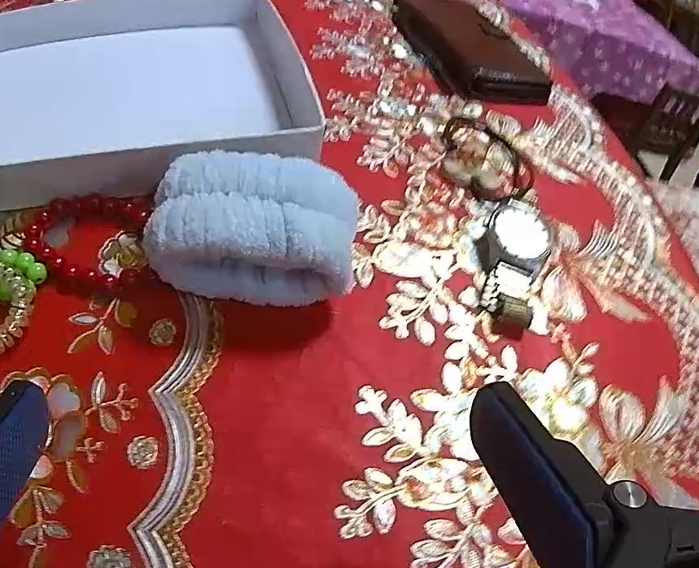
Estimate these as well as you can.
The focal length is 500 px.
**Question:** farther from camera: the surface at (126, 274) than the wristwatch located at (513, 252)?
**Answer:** No

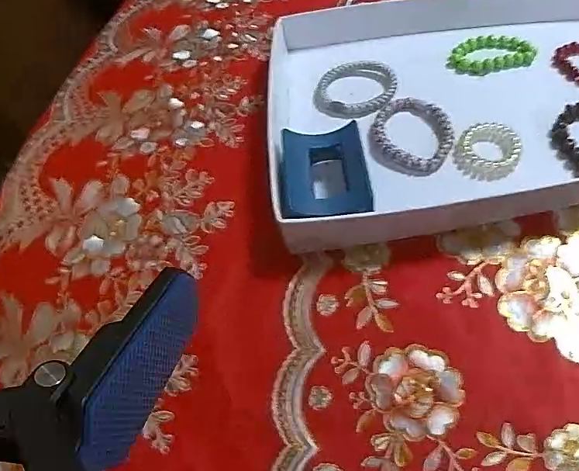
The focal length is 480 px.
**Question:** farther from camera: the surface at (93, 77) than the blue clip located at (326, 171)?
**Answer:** Yes

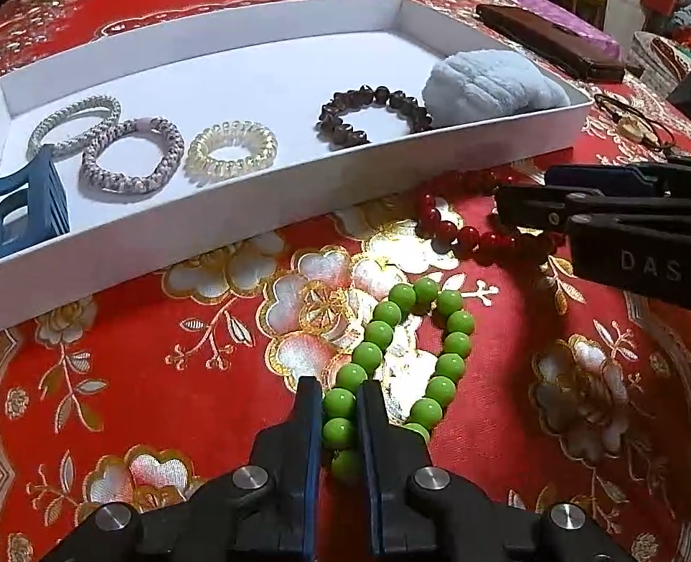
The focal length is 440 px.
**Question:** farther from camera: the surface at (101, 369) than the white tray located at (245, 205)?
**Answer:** No

